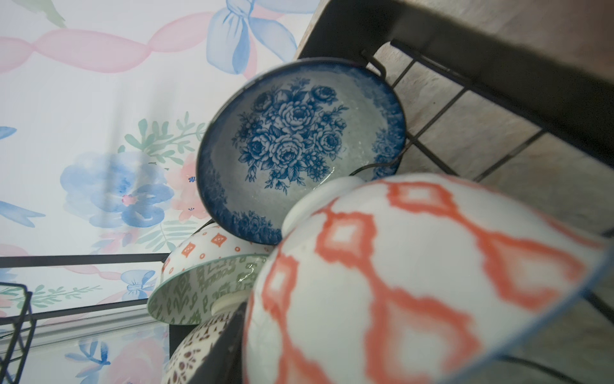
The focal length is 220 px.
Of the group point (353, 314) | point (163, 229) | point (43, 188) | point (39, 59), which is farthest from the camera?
point (163, 229)

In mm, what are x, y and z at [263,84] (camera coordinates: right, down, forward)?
(-13, -48, 101)

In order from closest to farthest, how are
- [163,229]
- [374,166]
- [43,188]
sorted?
[374,166], [43,188], [163,229]

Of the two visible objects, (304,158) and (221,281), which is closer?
(304,158)

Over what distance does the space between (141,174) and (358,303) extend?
1.189ft

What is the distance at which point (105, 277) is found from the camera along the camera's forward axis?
1.434ft

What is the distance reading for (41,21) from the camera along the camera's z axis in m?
0.192

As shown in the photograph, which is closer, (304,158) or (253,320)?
(253,320)

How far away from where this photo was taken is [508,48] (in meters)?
0.063

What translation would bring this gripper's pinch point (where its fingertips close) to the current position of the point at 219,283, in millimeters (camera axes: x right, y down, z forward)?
(-76, 42, 139)

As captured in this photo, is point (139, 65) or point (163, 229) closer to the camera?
point (139, 65)

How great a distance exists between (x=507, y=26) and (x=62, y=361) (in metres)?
0.815

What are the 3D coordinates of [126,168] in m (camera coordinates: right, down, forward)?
(-0.234, -0.032, 0.307)

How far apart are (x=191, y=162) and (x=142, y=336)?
501 millimetres

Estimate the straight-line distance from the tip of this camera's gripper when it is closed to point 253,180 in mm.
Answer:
91

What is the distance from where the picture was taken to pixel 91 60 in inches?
8.67

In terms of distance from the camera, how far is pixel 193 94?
10.83 inches

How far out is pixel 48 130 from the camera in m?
0.245

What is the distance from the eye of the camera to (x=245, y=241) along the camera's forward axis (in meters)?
0.162

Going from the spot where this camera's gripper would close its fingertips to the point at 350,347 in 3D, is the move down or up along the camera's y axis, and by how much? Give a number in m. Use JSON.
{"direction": "up", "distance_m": 0.017}

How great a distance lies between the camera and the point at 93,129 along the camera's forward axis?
0.262 m

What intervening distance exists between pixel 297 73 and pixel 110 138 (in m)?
0.292

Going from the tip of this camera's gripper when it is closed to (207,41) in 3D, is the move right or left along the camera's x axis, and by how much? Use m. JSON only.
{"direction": "left", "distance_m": 0.093}

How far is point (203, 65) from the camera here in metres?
0.258

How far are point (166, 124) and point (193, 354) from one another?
262 millimetres

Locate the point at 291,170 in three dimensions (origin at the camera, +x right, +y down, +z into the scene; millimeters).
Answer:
(1, -17, 169)

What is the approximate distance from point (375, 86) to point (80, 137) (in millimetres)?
337
